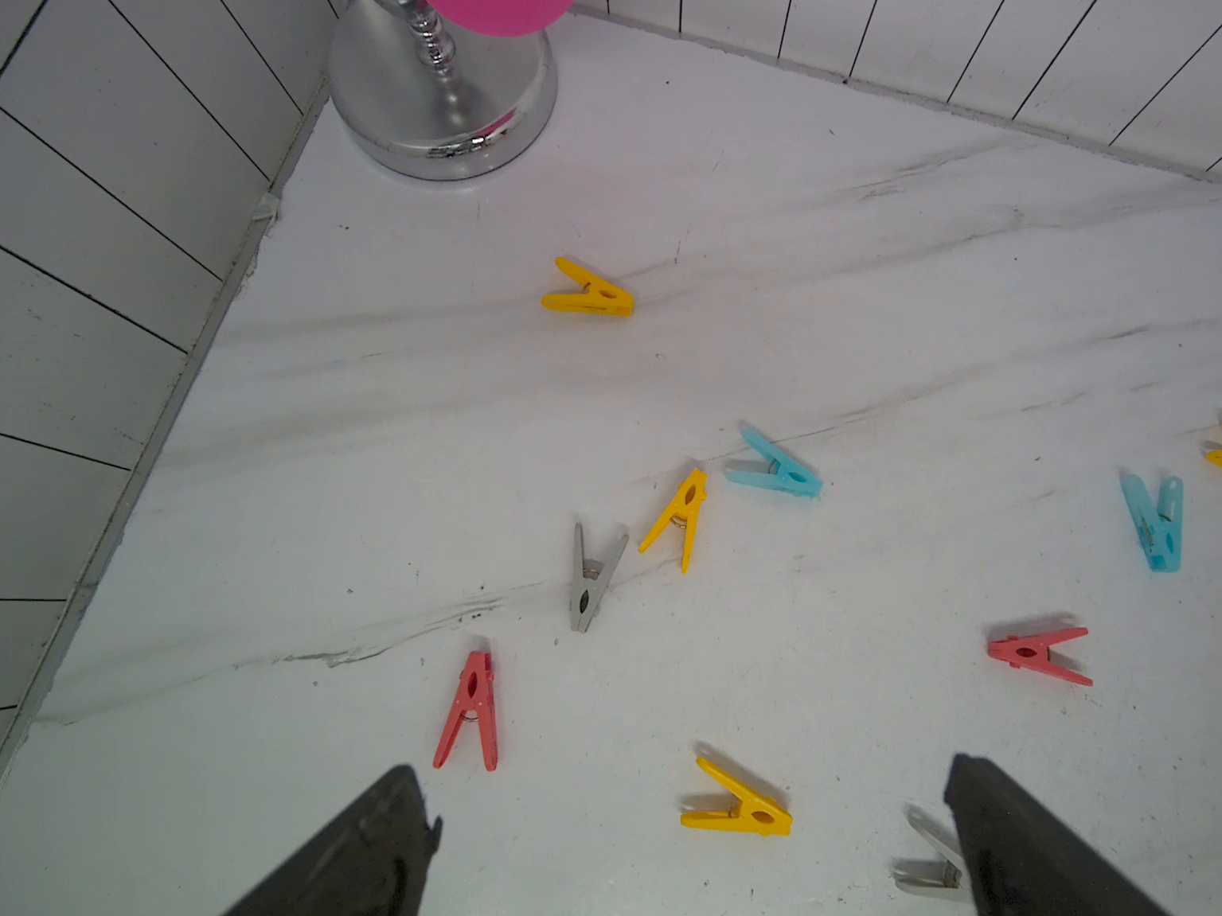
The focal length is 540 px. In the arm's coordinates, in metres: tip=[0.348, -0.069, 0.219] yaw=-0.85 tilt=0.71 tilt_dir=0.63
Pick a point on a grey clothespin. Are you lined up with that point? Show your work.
Grey clothespin: pixel (936, 889)
Spot straight below the gripper: (641, 671)
Error right in the image ≈ 0.149 m
Error up in the image ≈ -0.097 m
Image right, in the arm's axes = (cos(yaw), sin(yaw)) = (cos(-0.85), sin(-0.85)) = (0.660, -0.751)
Image up, in the arm's axes = (-sin(yaw), cos(yaw)) = (0.751, 0.660)
Move = error right * image right + error up * image up = 0.149 * (0.660, -0.751) + (-0.097) * (0.751, 0.660) = (0.025, -0.176) m
Goal = tip + move = (0.348, -0.069) + (0.025, -0.176) = (0.373, -0.245) m
Length of the move = sqrt(0.025^2 + (-0.176)^2) = 0.178 m
Lined up (within 0.02 m)? 0.178 >= 0.02, so no
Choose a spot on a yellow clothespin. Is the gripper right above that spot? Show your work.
Yellow clothespin: pixel (745, 812)
Spot straight below the gripper: (641, 671)
Error right in the image ≈ 0.054 m
Error up in the image ≈ -0.063 m
Image right, in the arm's axes = (cos(yaw), sin(yaw)) = (cos(-0.85), sin(-0.85)) = (0.660, -0.751)
Image up, in the arm's axes = (-sin(yaw), cos(yaw)) = (0.751, 0.660)
Move = error right * image right + error up * image up = 0.054 * (0.660, -0.751) + (-0.063) * (0.751, 0.660) = (-0.012, -0.082) m
Goal = tip + move = (0.348, -0.069) + (-0.012, -0.082) = (0.336, -0.151) m
Length of the move = sqrt((-0.012)^2 + (-0.082)^2) = 0.083 m
Lined up (within 0.02 m)? 0.083 >= 0.02, so no
